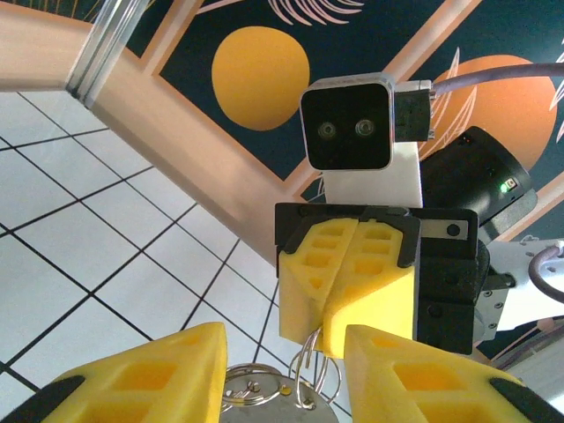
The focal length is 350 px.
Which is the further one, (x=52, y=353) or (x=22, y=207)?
(x=22, y=207)

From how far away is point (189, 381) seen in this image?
0.063 m

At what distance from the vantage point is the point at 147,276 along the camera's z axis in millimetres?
425

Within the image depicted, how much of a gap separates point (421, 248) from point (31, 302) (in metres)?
0.331

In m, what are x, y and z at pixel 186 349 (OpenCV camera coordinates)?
(-0.020, 0.029, 0.075)

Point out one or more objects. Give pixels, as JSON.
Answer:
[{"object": "thin pale wire keyring", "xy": [315, 359]}]

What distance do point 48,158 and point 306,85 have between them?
0.416 metres

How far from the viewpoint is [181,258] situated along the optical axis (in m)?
0.491

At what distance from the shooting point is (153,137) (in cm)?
69.0

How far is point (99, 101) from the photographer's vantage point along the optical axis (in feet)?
2.239

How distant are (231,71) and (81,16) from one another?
25.2 centimetres

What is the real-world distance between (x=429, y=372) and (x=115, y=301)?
0.368 metres

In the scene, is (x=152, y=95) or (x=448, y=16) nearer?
(x=448, y=16)

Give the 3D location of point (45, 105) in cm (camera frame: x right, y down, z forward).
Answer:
(-36.0, -16.6, 52.8)

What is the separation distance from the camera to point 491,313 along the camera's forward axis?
0.261 meters

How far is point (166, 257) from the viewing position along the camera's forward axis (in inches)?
18.55

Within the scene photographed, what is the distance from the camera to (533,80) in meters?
0.557

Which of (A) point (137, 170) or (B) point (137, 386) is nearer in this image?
(B) point (137, 386)
